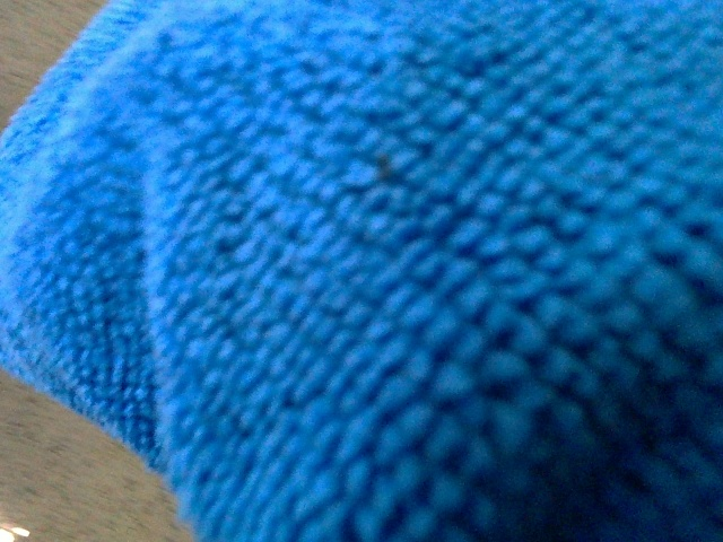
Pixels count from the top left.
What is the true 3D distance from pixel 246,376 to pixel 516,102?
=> Roughly 7.6 cm.
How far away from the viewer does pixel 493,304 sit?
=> About 7.8 cm.
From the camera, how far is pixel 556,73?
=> It's 9.0 cm away.
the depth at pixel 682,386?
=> Close to 7.0 cm.
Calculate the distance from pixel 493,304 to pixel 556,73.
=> Roughly 5.0 cm in a straight line.
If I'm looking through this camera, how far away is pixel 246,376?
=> 8.7 cm from the camera.
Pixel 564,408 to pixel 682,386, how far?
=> That's roughly 1.9 cm.
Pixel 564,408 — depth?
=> Approximately 7.2 cm.
